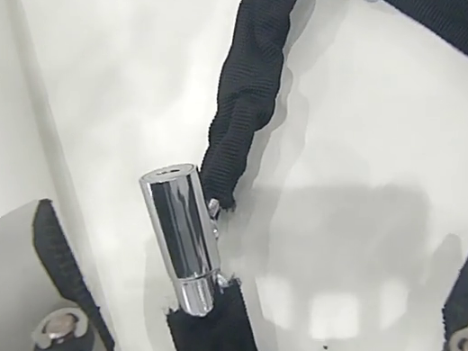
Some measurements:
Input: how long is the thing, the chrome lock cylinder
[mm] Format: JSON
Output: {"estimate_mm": 48}
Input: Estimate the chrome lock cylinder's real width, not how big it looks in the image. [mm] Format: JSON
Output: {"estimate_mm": 18}
